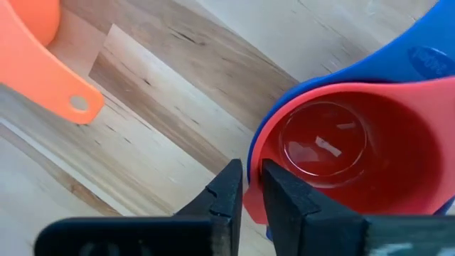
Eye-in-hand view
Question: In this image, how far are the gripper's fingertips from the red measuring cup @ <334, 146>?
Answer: 5.5 centimetres.

